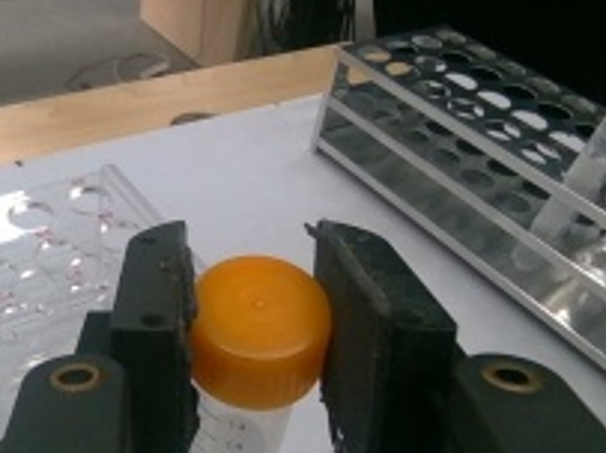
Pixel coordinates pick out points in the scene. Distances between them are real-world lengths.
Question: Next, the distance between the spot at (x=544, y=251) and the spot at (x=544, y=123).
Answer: 8 cm.

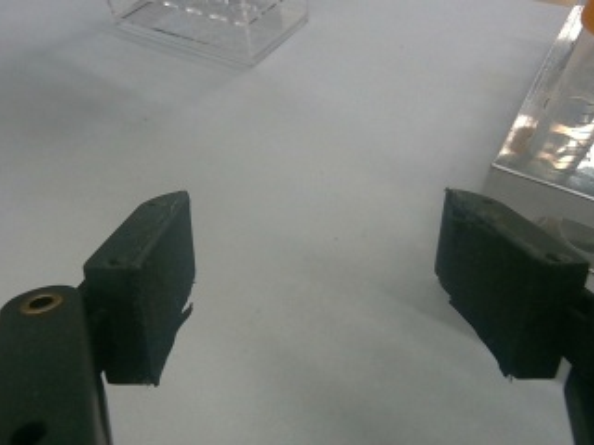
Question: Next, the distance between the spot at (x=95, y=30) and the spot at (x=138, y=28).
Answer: 4 cm.

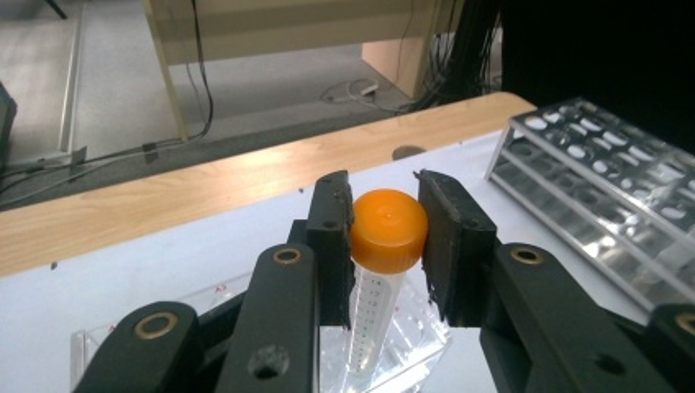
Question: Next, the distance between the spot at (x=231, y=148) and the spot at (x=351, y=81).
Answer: 85 cm.

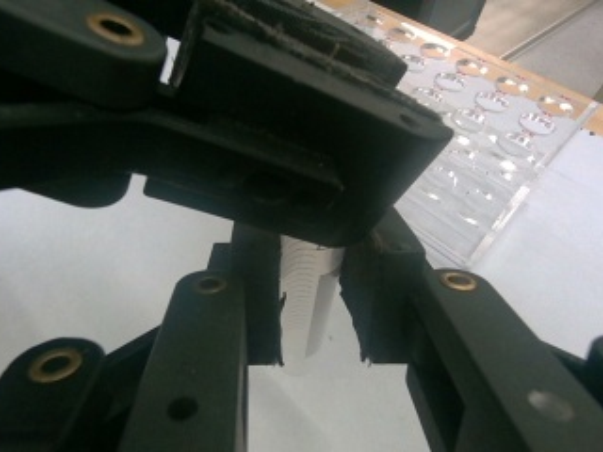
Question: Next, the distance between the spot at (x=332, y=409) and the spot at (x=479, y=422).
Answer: 12 cm.

